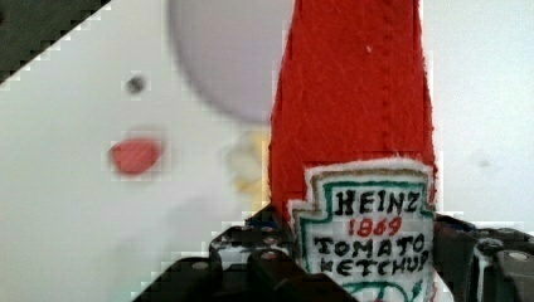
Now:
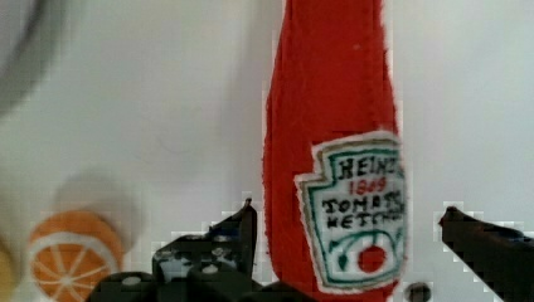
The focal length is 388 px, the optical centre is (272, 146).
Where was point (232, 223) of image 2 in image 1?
on the gripper
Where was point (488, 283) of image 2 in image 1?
on the gripper
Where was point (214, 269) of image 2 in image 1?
on the gripper
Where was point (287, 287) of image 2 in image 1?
on the gripper
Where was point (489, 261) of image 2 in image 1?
on the gripper
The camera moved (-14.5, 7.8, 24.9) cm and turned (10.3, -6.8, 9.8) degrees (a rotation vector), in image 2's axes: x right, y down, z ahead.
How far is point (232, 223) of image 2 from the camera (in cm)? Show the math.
Match in image 1: it moves with the camera, so can't triangulate
Depth by eye ~ 14.1 cm
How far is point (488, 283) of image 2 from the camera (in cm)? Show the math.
Match in image 1: it moves with the camera, so can't triangulate
Depth by eye ~ 13.8 cm
